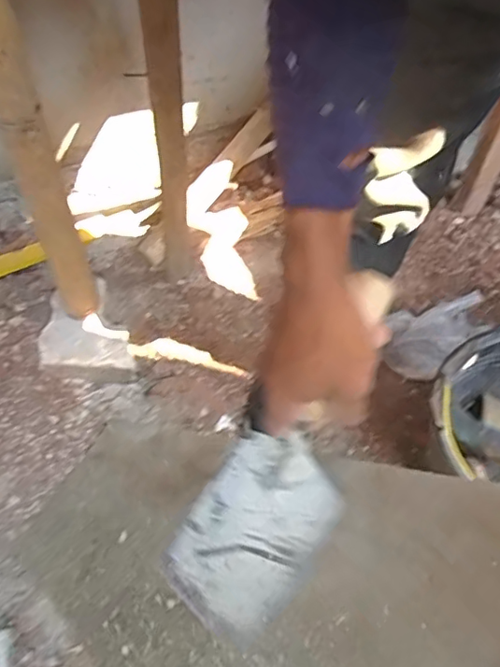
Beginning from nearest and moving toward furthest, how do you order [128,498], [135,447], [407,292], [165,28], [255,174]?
[165,28], [128,498], [135,447], [407,292], [255,174]

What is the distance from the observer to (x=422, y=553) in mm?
391

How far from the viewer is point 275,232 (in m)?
1.22

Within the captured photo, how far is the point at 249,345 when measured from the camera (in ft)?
3.53

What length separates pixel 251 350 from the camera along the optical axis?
3.506 feet

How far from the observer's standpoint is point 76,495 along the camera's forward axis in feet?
2.76

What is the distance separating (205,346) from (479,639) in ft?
2.53

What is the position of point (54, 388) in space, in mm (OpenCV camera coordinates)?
(-366, 99, 1025)

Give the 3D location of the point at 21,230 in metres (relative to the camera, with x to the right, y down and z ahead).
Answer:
(-0.593, -0.265, 1.349)

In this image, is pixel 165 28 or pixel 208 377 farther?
pixel 208 377

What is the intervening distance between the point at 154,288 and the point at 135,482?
501mm

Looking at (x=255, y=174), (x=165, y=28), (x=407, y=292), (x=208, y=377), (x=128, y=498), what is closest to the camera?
(x=165, y=28)

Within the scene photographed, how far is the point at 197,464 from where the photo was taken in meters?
0.68

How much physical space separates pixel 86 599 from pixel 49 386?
0.48 meters

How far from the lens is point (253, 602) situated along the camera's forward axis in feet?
1.46

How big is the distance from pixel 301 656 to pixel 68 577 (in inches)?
15.41

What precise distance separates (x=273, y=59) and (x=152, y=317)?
30.71 inches

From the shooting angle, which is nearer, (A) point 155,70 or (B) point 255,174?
(A) point 155,70

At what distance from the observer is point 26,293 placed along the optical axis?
3.737 ft

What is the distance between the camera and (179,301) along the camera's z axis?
3.688 ft

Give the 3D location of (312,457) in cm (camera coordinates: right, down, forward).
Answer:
(4.8, 9.6, 47.1)

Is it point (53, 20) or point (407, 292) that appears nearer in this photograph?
point (53, 20)

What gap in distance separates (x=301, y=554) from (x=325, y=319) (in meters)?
0.19
